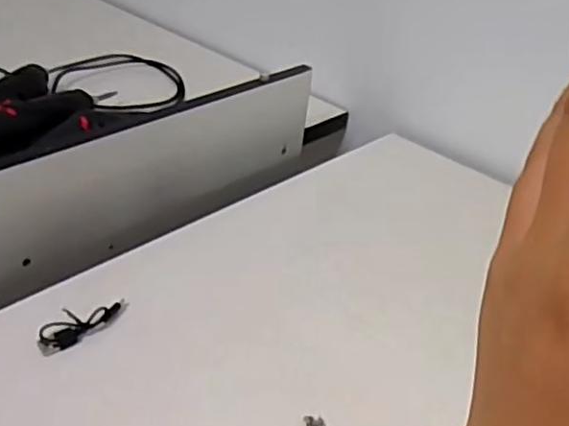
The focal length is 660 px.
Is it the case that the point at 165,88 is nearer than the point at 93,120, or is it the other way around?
the point at 93,120

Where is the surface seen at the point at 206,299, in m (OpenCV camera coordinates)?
(-0.063, 0.070, 0.535)

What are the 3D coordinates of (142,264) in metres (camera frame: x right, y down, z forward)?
(-0.120, 0.043, 0.555)

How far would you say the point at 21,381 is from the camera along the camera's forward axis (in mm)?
443

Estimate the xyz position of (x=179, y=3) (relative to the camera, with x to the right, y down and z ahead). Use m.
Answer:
(-0.219, -0.439, 1.372)

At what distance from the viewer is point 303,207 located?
69.9cm

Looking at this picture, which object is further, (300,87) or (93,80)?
(93,80)

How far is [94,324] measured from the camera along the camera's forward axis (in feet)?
1.598

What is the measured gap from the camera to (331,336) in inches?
20.75

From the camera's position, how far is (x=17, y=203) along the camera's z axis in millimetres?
534

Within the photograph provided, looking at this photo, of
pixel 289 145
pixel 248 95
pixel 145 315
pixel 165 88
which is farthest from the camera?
pixel 165 88

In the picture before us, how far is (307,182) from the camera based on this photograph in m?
0.742

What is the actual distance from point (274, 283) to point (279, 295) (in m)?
0.018

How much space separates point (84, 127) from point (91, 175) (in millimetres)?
119

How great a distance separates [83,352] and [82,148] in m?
0.185

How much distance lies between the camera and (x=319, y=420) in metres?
0.439

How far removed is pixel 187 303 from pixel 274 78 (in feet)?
0.946

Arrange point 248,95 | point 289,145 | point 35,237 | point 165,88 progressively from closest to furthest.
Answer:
point 35,237 < point 248,95 < point 289,145 < point 165,88

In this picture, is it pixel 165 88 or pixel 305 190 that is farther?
pixel 165 88

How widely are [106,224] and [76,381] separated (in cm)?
19.6

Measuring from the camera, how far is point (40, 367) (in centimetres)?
45.2

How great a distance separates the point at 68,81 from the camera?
833 mm

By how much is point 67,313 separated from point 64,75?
0.451 metres
